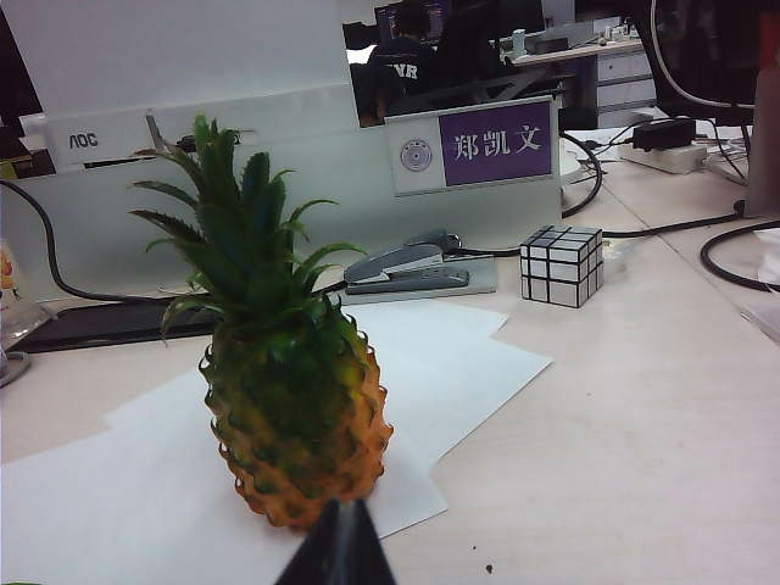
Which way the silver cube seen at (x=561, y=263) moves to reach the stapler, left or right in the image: left.
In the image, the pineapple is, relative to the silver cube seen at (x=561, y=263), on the left.
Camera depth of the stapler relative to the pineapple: farther.
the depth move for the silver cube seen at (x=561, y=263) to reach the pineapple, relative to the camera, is closer
